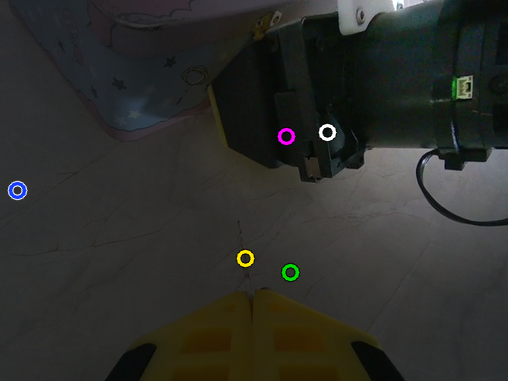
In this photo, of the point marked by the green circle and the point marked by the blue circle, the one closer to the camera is the point marked by the blue circle.
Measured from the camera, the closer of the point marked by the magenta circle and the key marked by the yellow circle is the point marked by the magenta circle.
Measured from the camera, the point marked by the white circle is 12.3 centimeters away.
